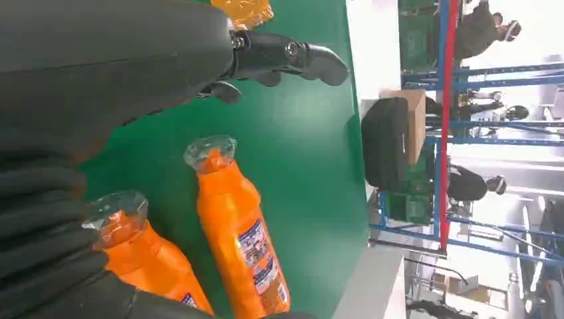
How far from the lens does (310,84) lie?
1.916 ft

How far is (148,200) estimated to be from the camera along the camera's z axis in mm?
286

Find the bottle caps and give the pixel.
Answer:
(210, 150)

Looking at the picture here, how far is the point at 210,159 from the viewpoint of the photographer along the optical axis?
314 millimetres

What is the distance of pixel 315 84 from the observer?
60.5 centimetres

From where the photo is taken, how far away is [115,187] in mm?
256
